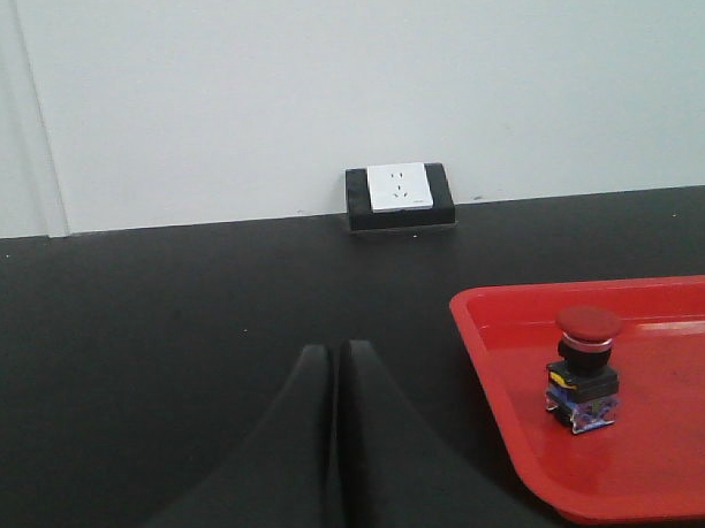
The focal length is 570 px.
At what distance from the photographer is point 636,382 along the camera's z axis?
0.429 m

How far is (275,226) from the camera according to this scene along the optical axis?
828 millimetres

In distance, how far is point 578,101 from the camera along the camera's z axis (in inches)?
32.74

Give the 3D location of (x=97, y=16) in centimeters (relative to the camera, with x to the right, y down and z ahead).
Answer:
(-33.9, -33.0, 74.0)

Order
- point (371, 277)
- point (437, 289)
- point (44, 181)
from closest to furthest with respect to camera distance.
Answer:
point (437, 289), point (371, 277), point (44, 181)

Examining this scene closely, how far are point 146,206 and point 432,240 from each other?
431 millimetres

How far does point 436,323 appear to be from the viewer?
20.91 inches

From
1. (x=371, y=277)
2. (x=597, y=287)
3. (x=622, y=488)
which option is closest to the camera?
(x=622, y=488)

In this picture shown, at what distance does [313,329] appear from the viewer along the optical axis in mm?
536

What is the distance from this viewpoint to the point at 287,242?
30.05 inches

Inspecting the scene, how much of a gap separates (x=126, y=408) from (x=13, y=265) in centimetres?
42.2

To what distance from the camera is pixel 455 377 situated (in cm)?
44.7

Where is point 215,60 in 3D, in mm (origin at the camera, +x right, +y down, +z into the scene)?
(-188, -282, 773)

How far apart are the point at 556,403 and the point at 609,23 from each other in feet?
2.054

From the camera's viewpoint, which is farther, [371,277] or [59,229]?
[59,229]

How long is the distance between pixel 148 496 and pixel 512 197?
2.263 ft

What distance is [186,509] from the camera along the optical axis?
6.4 centimetres

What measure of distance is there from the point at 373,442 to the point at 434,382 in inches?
14.65

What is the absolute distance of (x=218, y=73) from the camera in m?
0.780

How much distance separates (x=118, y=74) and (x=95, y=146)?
0.111m

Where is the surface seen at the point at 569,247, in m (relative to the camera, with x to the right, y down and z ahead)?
(0.260, -0.020, 0.691)

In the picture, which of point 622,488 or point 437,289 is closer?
point 622,488
